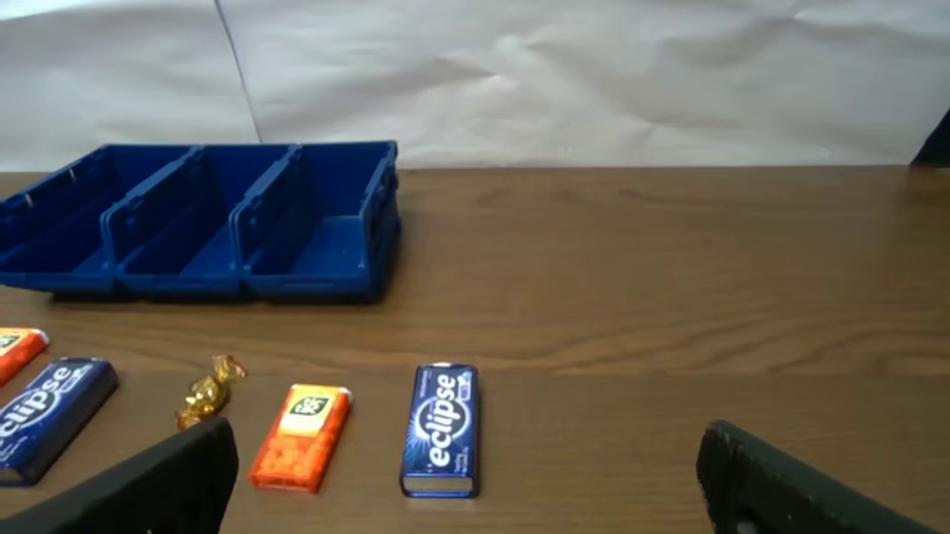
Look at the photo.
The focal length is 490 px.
Does the orange pack near (305,435) appear somewhere other than left of the photo's centre?
no
If the robot turned its wrist camera as little as possible so that the orange pack near (305,435) just slipped out of view, would it turn left or right?
right
